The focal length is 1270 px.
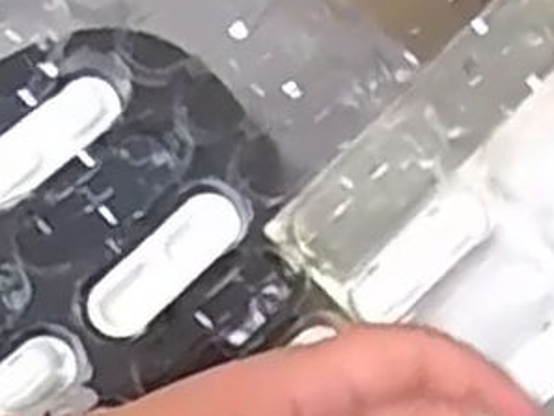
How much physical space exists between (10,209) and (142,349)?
0.219 ft

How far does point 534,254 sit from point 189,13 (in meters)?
0.16

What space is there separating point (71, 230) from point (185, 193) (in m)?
0.04

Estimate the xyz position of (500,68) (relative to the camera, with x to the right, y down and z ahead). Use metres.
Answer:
(0.090, -0.056, 0.504)

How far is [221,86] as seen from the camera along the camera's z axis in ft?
1.56

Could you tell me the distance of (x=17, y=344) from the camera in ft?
1.39

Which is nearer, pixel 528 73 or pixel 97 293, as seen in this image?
pixel 97 293

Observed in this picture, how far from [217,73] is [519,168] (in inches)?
4.89

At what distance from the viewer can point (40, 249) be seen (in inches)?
17.54

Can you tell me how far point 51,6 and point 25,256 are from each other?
0.09 m

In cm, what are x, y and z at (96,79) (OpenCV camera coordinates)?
(-6.5, -4.6, 46.0)

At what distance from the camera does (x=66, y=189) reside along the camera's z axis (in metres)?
0.45

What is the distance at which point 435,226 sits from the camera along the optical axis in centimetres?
47.9

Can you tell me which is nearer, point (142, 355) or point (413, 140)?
point (142, 355)

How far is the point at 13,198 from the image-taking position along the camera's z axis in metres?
0.45

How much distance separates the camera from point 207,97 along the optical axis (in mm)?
473

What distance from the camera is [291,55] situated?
48.4cm

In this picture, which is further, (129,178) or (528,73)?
(528,73)

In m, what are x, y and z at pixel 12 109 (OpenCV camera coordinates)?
(-0.093, -0.035, 0.450)

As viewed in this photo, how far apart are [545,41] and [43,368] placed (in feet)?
0.76

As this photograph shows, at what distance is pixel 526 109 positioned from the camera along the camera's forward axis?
1.667 ft
